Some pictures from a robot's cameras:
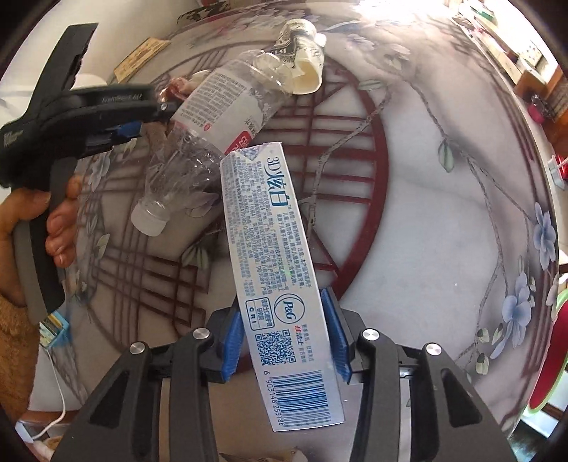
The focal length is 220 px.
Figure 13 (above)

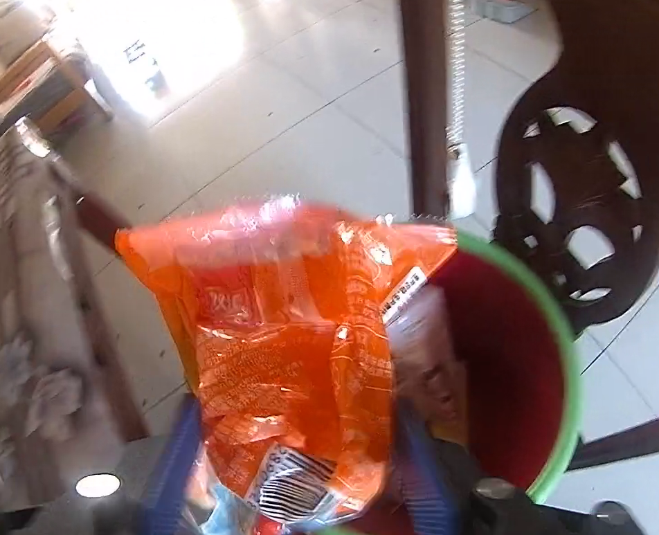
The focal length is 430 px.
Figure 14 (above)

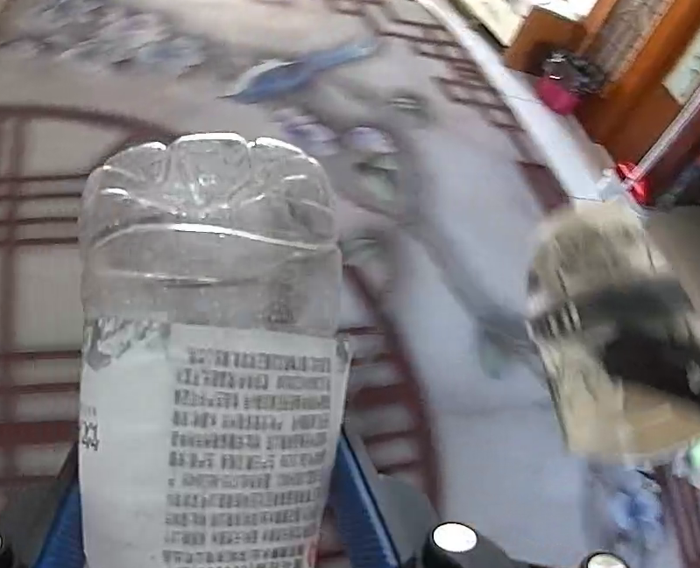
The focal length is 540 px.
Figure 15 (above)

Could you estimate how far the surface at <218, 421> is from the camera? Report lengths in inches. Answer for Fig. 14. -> 4.0in.
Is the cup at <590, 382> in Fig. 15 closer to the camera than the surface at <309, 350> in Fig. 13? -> Nope.
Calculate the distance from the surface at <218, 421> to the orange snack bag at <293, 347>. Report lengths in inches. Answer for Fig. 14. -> 1.1in.
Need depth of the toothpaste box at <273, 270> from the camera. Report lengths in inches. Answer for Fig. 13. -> 3.7in.
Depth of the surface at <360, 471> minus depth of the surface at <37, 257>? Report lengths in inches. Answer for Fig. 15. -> -5.3in.
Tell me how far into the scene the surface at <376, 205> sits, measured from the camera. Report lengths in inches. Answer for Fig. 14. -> 46.8in.
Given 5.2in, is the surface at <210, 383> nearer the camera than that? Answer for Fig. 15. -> Yep.
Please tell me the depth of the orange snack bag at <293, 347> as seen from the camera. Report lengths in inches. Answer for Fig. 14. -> 4.3in.
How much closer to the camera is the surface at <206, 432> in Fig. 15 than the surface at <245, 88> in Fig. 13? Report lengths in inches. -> 1.9in.
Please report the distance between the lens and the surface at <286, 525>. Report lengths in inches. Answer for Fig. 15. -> 3.6in.
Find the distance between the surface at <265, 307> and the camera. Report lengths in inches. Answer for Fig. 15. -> 3.5in.
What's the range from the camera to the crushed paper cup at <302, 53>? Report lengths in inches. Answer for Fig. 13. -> 5.1in.
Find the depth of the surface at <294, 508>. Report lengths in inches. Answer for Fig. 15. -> 3.6in.
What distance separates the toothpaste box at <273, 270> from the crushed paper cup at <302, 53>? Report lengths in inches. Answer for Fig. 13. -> 6.7in.
